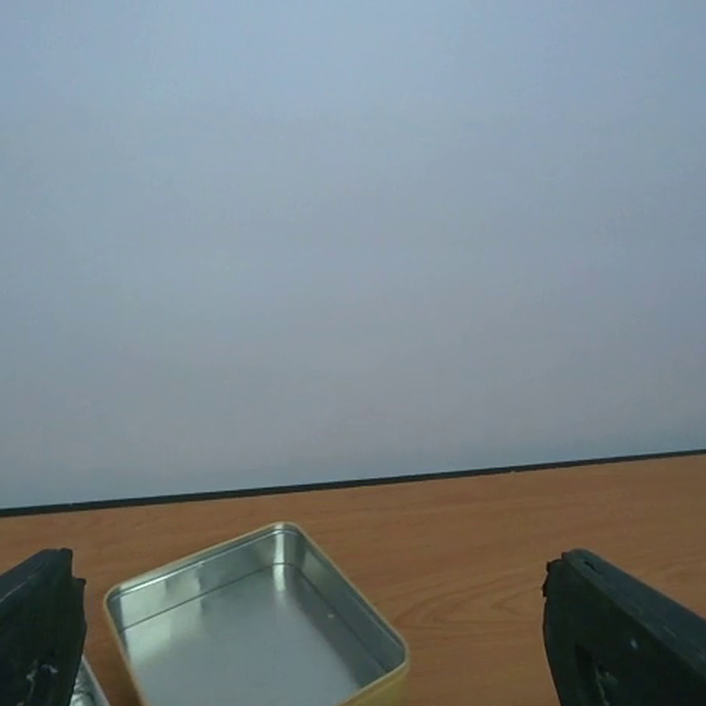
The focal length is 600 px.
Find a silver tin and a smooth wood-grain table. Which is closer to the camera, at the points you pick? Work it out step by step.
Silver tin: at (259, 637), depth ≈ 50.9 cm
Smooth wood-grain table: at (512, 525), depth ≈ 65.2 cm
Depths: 50.9 < 65.2
Closer: silver tin
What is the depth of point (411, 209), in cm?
60.7
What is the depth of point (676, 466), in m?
0.765
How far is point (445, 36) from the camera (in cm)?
53.5
